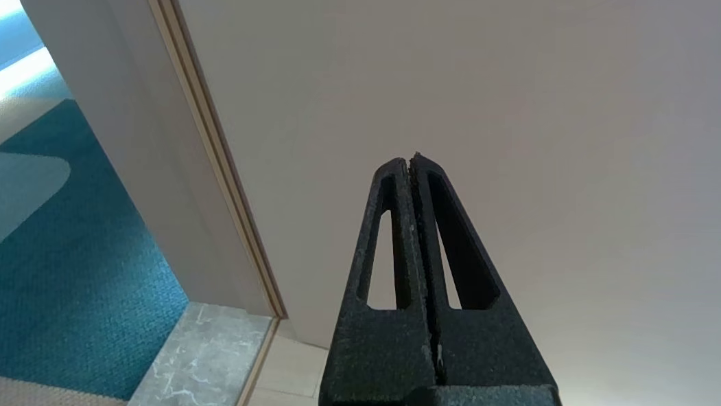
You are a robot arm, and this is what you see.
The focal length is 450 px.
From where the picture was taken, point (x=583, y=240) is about 56 cm away.
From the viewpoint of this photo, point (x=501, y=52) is 44 cm away.
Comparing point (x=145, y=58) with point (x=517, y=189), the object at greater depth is point (x=145, y=58).
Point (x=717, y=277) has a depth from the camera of 52 cm.
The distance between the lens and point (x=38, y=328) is 113 cm.
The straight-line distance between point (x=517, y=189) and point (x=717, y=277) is 26 cm.
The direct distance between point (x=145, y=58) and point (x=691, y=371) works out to 91 cm.
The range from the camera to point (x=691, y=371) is 65 cm.
